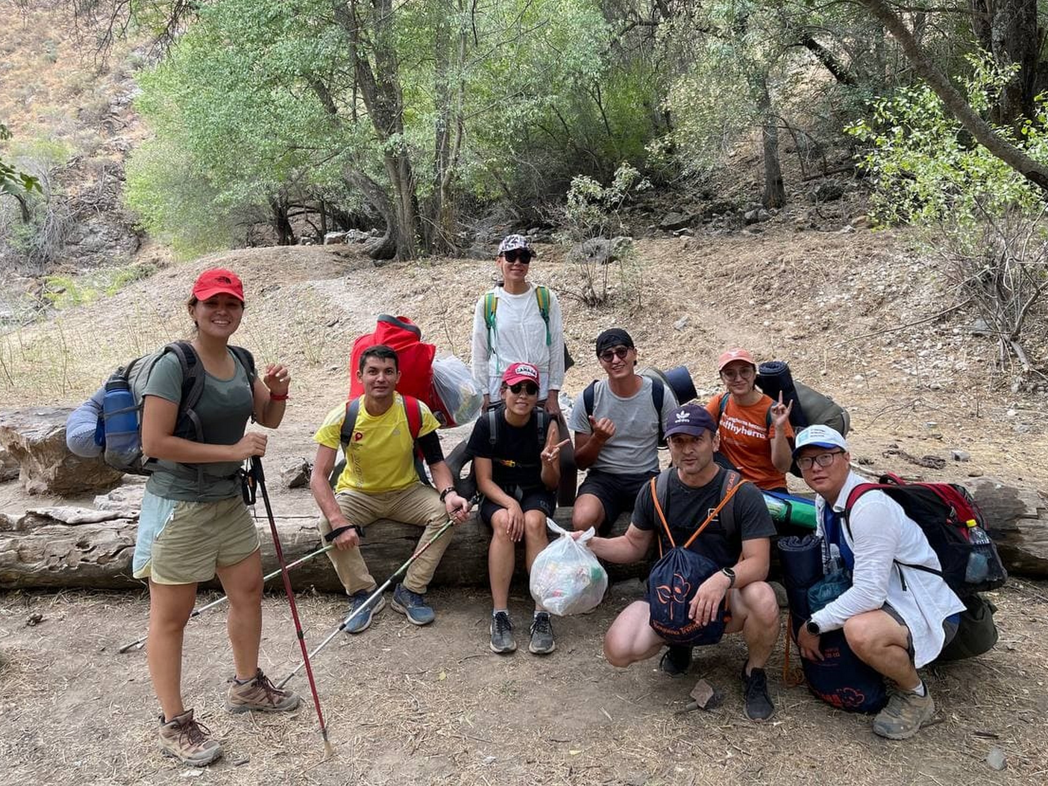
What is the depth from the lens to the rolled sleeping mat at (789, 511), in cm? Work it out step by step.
Opposite edges: (762, 492), (816, 529)
Real span across the line of sight ≈ 31.0 cm
Span in pixels = √((816 - 762)² + (529 - 492)²) = 65 px
Focal length ≈ 760 px
Distance from the camera = focal length × real span / span in pixels = 760 × 31.0 / 65 = 362.5 cm
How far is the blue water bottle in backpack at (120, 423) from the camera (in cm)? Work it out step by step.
Opposite edges: (120, 375), (123, 471)
Real span across the line of sight ≈ 33.6 cm
Span in pixels = √((123 - 120)² + (471 - 375)²) = 96 px
Distance from the camera = focal length × real span / span in pixels = 760 × 33.6 / 96 = 266.0 cm
